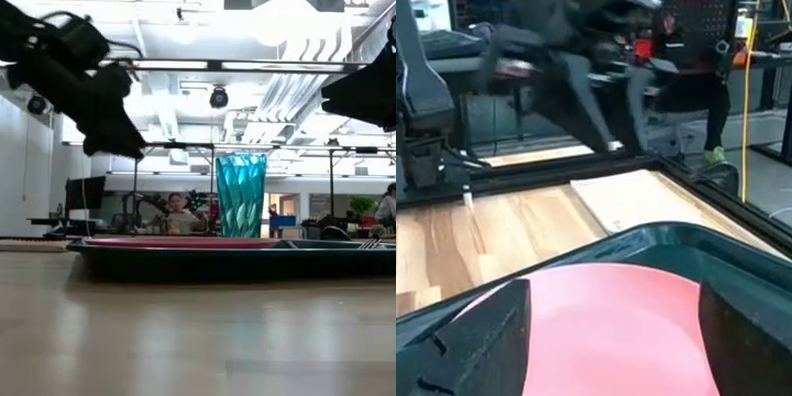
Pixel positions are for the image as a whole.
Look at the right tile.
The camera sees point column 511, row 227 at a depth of 22.8 inches.
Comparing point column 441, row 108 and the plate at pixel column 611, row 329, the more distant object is point column 441, row 108.
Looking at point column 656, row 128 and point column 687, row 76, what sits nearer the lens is point column 687, row 76.
